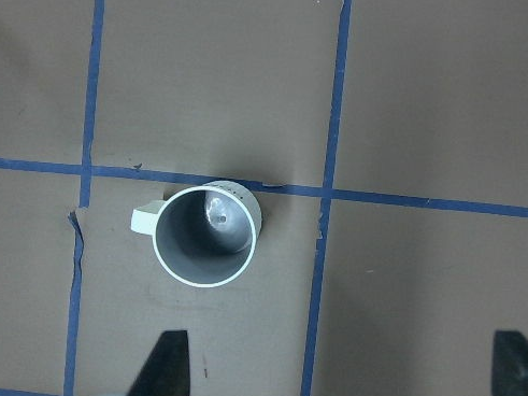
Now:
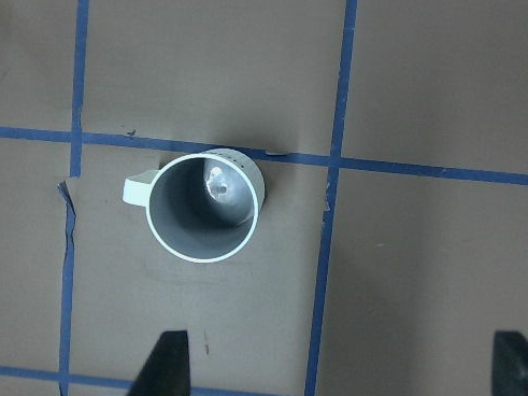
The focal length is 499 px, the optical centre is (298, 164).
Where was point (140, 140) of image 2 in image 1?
[146, 173]
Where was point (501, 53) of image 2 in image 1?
[479, 93]
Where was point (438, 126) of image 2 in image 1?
[422, 160]
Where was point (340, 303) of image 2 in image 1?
[332, 327]
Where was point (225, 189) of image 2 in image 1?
[224, 219]
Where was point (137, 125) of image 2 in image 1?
[143, 159]
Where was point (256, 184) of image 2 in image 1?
[254, 214]
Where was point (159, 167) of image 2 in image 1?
[164, 198]
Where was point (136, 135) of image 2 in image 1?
[142, 168]
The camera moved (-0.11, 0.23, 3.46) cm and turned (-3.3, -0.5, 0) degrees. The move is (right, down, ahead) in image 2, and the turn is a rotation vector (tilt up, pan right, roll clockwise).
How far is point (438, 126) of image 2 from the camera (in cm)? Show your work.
Same point in image 1: (422, 160)
Lens distortion: small
With the camera's turn undone = (422, 160) rotated by (3.3, 0.5, 0) degrees = (427, 131)
Shift in x = 427 - 438 = -11 px
Pixels from centre = 427 - 298 = 129 px
Depth = (focal length * move right - pixels from centre * move ahead) / shift = (499 * (-0.11) - 129 * 3.46) / (-11) = (-54.89 - 446.34) / (-11) = -501.23 / (-11) = 45.6 cm
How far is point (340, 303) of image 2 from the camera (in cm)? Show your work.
Same point in image 1: (332, 327)
Lens distortion: small
With the camera's turn undone = (332, 327) rotated by (3.3, 0.5, 0) degrees = (336, 296)
Shift in y = 296 - 303 = -7 px, too small to triangulate
Estimated depth: about 47.4 cm
